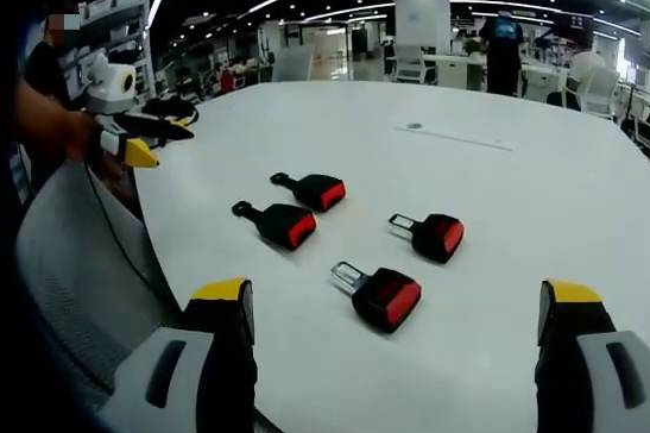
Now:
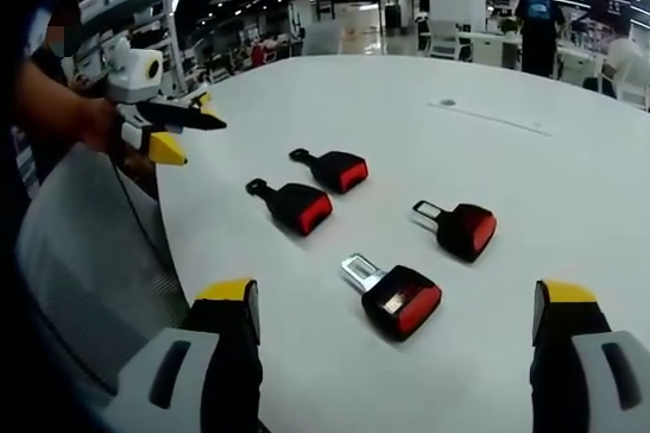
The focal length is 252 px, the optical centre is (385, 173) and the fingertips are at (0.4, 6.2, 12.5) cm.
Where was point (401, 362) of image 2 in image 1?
[390, 352]
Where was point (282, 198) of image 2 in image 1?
[268, 217]
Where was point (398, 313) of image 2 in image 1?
[385, 307]
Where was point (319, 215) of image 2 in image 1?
[304, 231]
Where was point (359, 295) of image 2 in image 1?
[348, 297]
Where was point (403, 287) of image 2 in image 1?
[387, 285]
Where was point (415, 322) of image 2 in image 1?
[401, 315]
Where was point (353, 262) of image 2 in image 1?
[340, 269]
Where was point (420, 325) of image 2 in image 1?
[405, 317]
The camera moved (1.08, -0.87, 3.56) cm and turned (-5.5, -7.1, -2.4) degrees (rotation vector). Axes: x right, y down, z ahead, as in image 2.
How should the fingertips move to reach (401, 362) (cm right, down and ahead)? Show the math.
In image 1: (390, 352)
Lens distortion: too large to triangulate
Depth by eye ≈ 15.7 cm
Right of the camera ≈ 1.2 cm
Down from the camera ≈ 14.9 cm
From the fingertips = (right, down, depth) - fingertips = (1.2, 14.9, 15.7) - (0.4, 6.2, 12.5) = (0.8, 8.7, 3.2) cm
Between the fingers? no
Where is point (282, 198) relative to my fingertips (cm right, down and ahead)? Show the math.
In image 1: (268, 217)
Lens distortion: too large to triangulate
Depth by eye ≈ 28.9 cm
Right of the camera ≈ -12.7 cm
Down from the camera ≈ 3.0 cm
From the fingertips = (right, down, depth) - fingertips = (-12.7, 3.0, 28.9) - (0.4, 6.2, 12.5) = (-13.1, -3.2, 16.4) cm
Between the fingers? no
